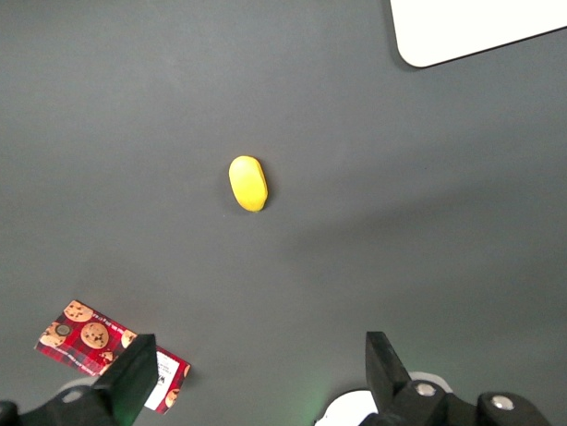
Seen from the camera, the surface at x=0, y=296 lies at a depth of 61.6cm.
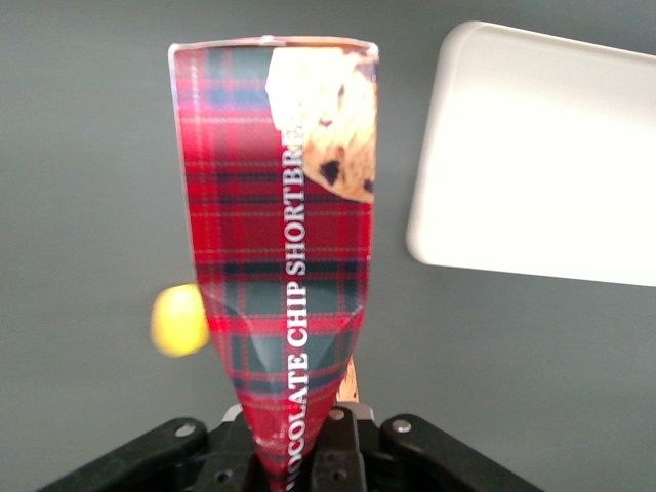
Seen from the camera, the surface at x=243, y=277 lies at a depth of 7.8cm.
